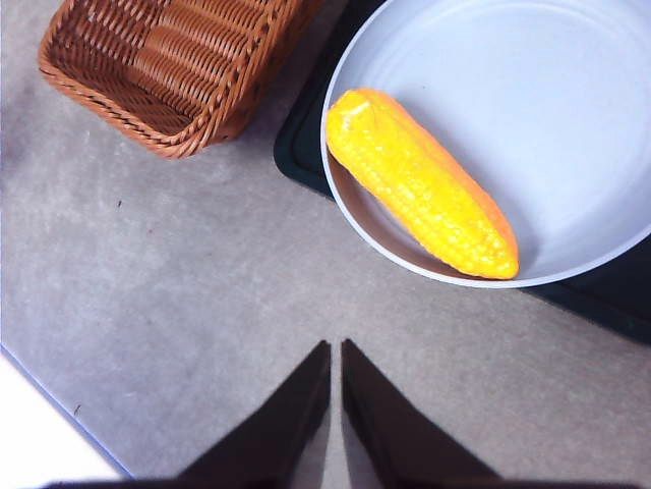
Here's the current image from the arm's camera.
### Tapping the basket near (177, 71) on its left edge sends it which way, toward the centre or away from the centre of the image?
Toward the centre

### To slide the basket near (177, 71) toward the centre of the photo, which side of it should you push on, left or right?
Left

